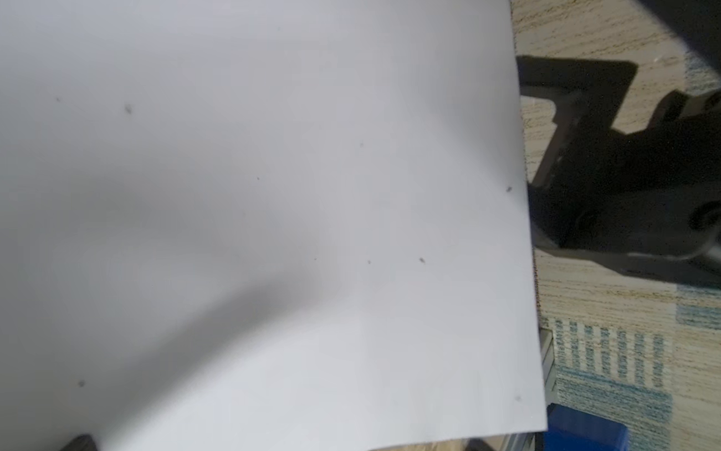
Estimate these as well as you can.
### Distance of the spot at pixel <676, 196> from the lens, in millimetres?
About 134 mm.

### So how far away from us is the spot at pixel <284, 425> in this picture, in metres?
About 0.122 m.

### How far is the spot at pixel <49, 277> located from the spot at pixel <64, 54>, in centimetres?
About 4.6 cm.

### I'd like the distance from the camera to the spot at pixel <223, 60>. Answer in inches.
About 4.0 in.

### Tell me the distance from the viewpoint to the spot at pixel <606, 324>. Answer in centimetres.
About 44.7 cm.

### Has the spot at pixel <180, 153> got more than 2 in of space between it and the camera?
Yes.

